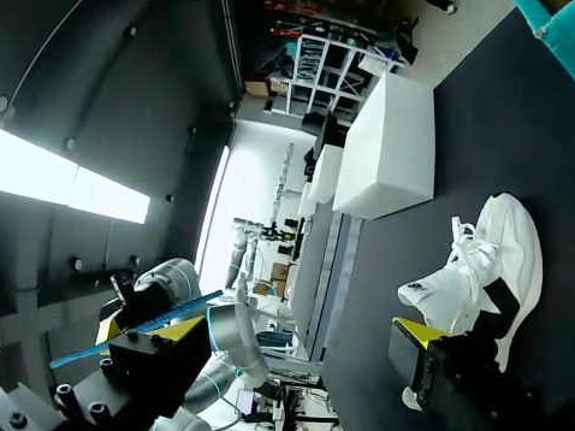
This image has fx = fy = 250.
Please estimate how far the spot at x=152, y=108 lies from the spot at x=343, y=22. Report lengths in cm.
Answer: 289 centimetres.
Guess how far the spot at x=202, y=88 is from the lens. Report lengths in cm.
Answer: 421 centimetres.
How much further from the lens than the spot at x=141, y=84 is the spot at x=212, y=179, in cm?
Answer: 213 centimetres.
